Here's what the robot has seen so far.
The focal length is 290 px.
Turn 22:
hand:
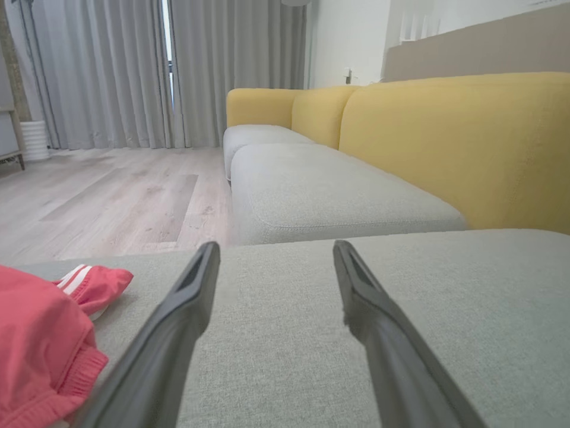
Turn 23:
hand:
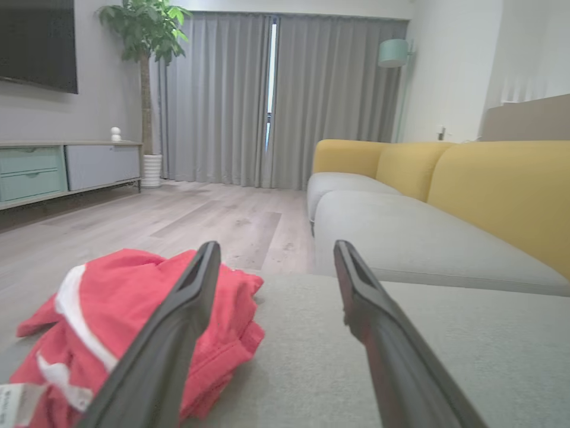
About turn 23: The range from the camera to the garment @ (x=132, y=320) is 21 centimeters.
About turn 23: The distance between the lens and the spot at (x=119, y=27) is 265 centimeters.
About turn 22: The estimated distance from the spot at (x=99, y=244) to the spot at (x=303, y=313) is 120 centimeters.
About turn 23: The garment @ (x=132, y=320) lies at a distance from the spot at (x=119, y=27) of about 335 centimeters.
